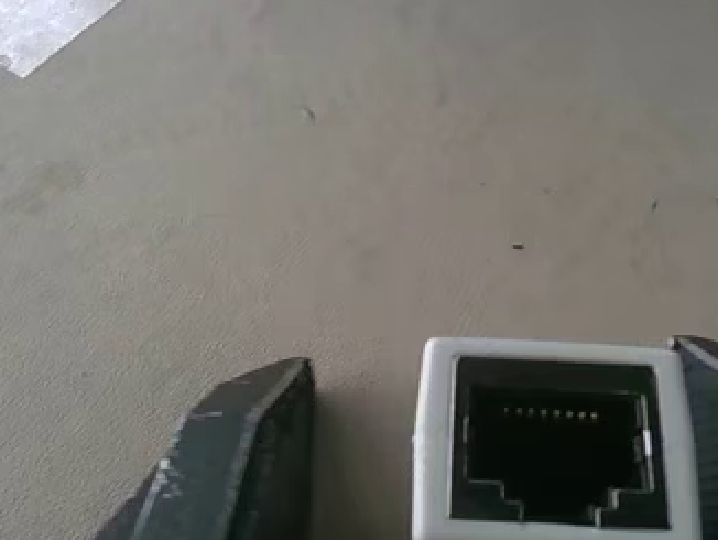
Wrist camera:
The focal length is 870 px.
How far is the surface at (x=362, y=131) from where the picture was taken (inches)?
5.1 inches
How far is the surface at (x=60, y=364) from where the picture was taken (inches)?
4.2 inches
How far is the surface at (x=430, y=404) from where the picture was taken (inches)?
3.2 inches
